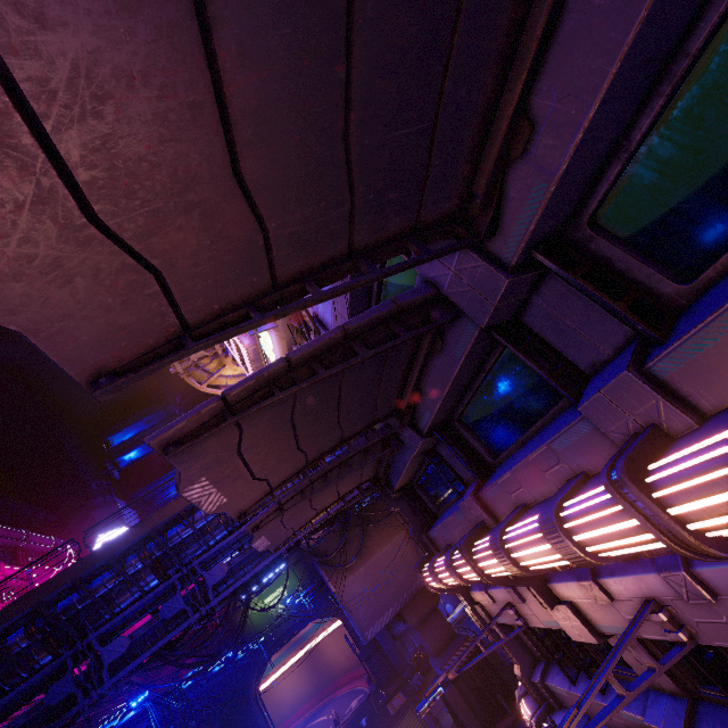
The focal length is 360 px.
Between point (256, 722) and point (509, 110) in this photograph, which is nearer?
point (509, 110)

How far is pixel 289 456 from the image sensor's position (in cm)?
659

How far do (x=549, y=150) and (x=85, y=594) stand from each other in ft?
78.2

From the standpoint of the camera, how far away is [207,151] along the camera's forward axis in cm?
219

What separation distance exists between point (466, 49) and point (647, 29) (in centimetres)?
121

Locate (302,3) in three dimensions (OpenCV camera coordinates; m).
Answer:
(-0.34, -1.95, 1.97)

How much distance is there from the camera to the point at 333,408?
631 centimetres

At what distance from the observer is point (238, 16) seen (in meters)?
1.84

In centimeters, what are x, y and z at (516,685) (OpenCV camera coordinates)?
(929, 1950, 2209)

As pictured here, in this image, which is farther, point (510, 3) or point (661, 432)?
point (661, 432)

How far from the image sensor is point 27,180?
1752 millimetres

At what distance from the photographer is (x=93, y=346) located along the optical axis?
257cm

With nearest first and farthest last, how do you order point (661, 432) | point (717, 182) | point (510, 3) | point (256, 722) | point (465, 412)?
point (510, 3), point (717, 182), point (661, 432), point (465, 412), point (256, 722)

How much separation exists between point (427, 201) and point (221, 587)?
21.8 meters

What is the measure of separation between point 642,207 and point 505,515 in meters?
5.82

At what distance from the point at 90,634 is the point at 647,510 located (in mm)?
23716

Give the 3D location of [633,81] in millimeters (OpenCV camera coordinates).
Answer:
(2084, -2190, 2820)

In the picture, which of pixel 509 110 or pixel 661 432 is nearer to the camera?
pixel 509 110

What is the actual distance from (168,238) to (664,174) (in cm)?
421

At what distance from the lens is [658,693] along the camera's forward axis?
21.9ft

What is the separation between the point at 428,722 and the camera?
2731 cm

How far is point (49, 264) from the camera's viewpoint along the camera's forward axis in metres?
2.05

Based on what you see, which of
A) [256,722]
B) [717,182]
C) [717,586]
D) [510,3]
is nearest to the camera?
[510,3]
